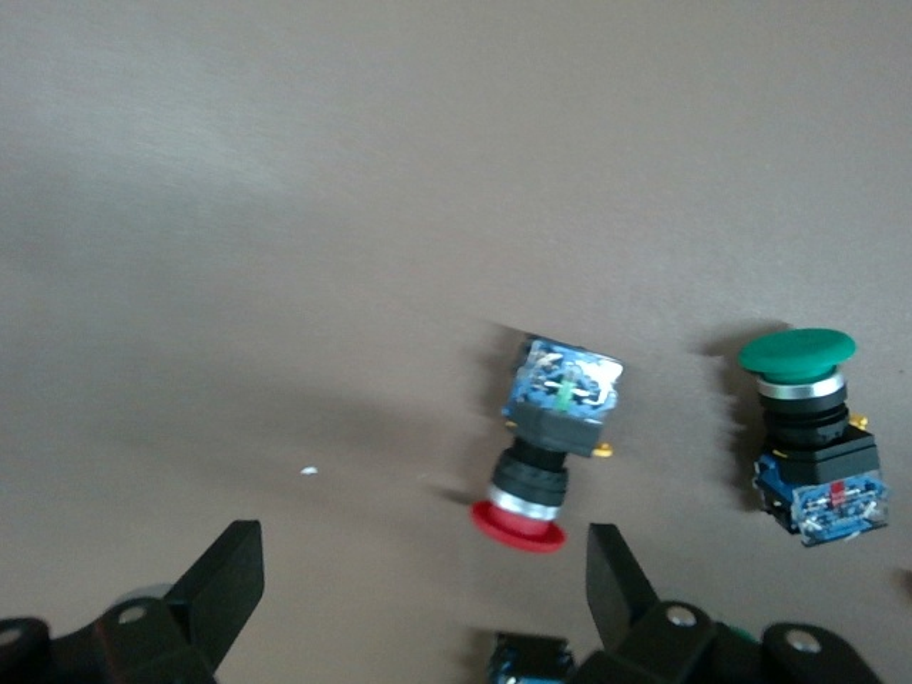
> Along the direction of approach, how far does the red button at pixel 549,429 lie ahead of the tips? Round it. Tell me briefly.
Close to 4 cm.
> Give me the in-plane correction for aiming the gripper at the red button at pixel 549,429. Round it. Answer in a sentence.
It needs 4 cm to the right and 3 cm up.
